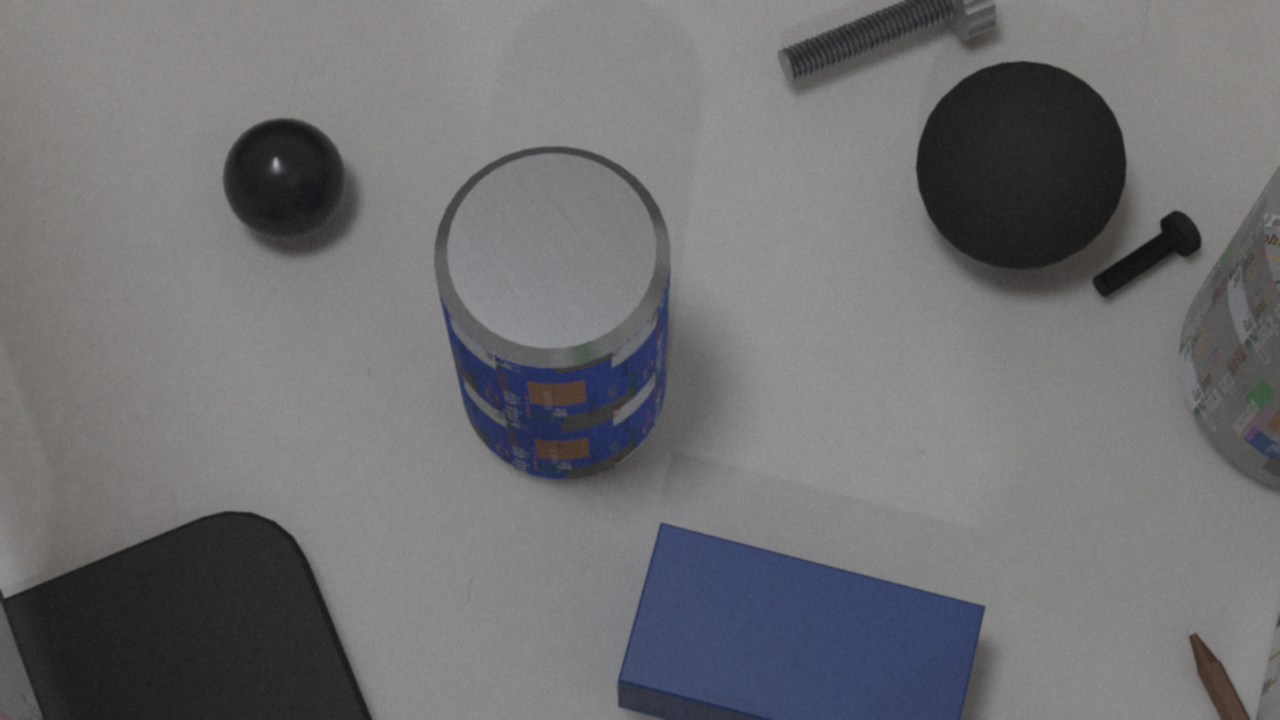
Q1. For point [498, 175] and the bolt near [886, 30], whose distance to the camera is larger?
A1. The bolt near [886, 30]

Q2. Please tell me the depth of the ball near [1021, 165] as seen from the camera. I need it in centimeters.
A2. 73 centimetres

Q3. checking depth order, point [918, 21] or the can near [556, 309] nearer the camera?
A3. The can near [556, 309]

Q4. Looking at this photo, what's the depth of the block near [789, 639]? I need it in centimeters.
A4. 70 centimetres

